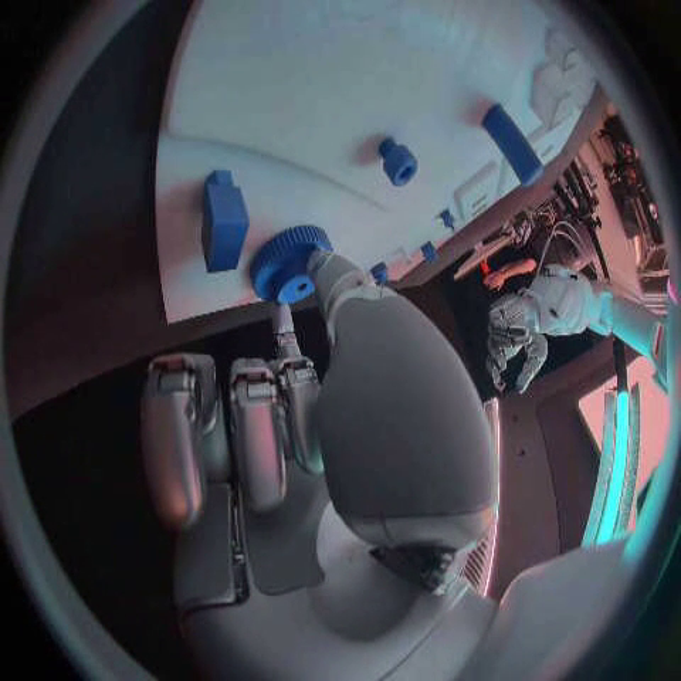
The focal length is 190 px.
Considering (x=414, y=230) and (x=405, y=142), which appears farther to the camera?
(x=414, y=230)

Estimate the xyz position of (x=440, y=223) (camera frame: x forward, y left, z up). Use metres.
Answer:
(0.212, -0.138, 0.123)

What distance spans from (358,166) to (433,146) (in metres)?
0.049

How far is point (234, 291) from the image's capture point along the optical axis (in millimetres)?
127

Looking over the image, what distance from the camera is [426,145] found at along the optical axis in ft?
0.242

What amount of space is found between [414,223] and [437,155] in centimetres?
9.5

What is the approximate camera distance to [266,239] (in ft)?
0.322

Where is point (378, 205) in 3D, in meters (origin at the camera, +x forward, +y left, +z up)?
(0.115, -0.029, 0.073)

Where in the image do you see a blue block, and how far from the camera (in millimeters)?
(224, 220), 49 millimeters

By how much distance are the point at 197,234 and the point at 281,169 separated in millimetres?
46

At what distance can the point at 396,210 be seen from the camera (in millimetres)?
135

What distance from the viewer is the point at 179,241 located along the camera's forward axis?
67 millimetres

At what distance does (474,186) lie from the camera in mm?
138

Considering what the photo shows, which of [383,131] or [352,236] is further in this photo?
[352,236]

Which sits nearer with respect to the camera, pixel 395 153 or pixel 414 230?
pixel 395 153

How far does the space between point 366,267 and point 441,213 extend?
106mm

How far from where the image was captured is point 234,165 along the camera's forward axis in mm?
54

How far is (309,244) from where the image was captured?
0.109m
